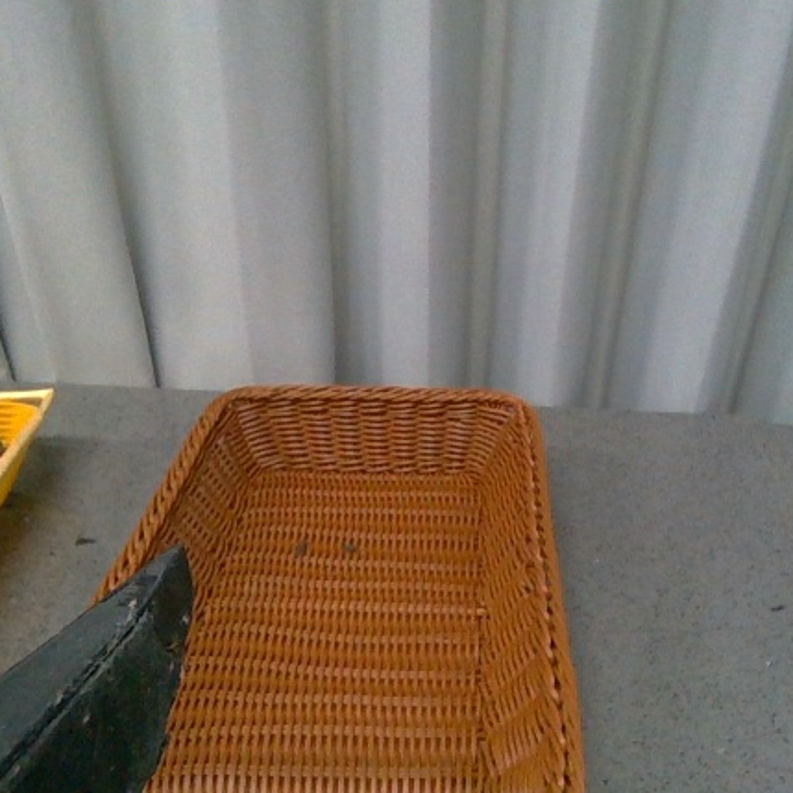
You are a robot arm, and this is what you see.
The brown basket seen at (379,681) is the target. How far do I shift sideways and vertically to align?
left 3.1 centimetres / down 26.7 centimetres
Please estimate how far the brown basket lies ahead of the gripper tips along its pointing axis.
19.6 centimetres
